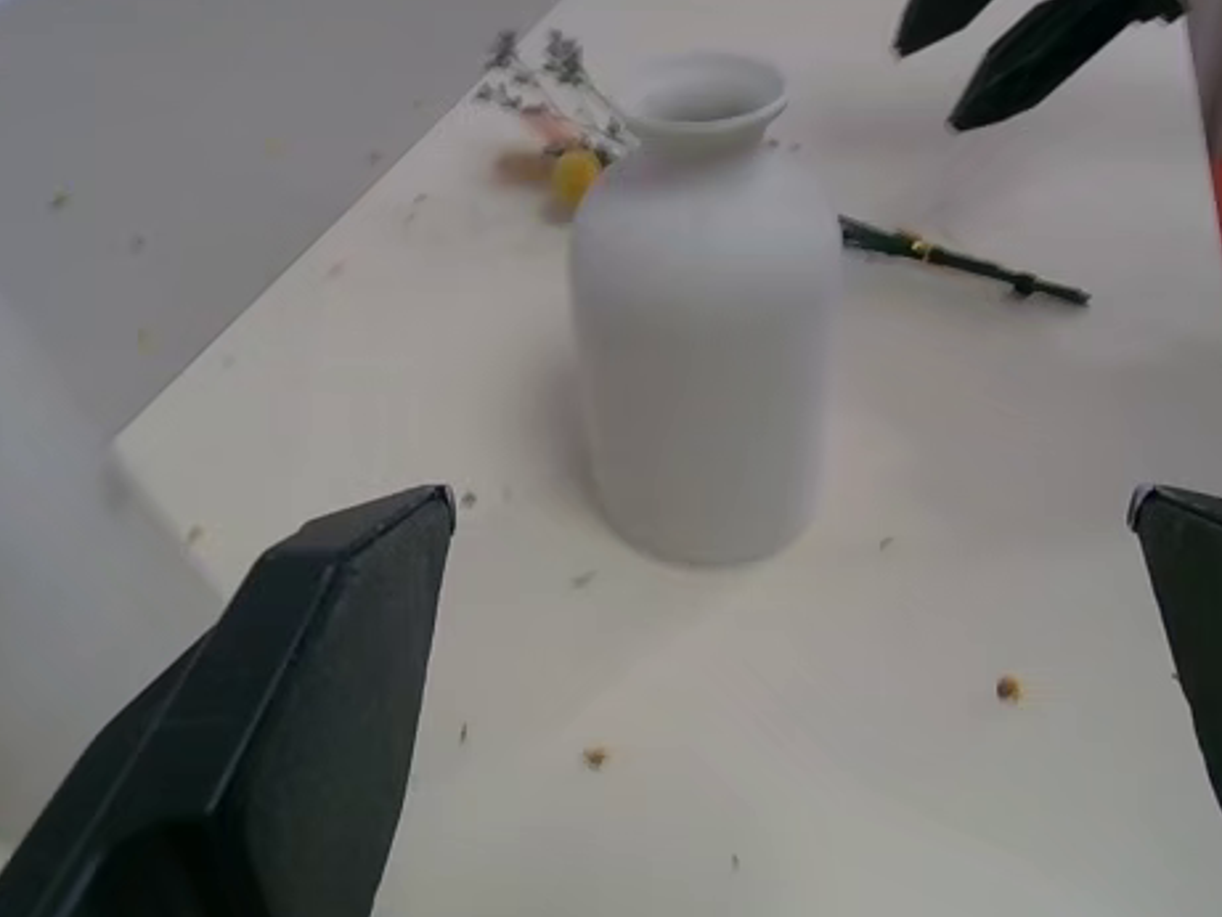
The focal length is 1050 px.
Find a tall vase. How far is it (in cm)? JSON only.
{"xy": [703, 242], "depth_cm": 25.1}
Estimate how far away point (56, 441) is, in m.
0.217
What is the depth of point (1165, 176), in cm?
47.5
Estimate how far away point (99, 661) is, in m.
0.236
